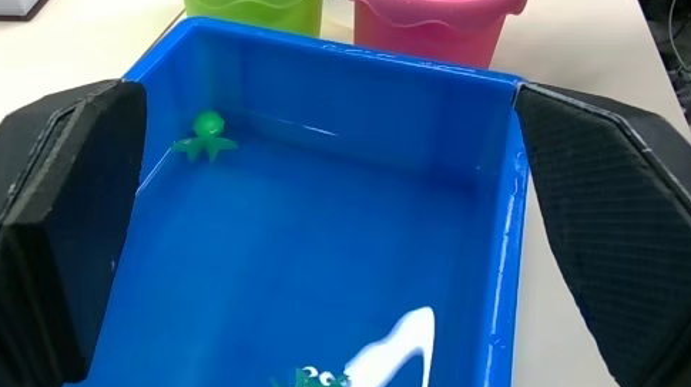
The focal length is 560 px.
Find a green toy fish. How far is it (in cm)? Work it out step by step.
Location: (207, 125)
Opposite edges: (180, 152), (222, 128)
Apparent size = sqrt((222 - 180)^2 + (152 - 128)^2) = 48 px
Actual size: about 2.8 cm
Distance = focal length * actual size / apparent size = 560 * 2.8 / 48 = 32.7 cm
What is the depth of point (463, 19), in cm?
30.5
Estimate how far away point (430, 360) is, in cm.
22.5
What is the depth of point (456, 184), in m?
0.302
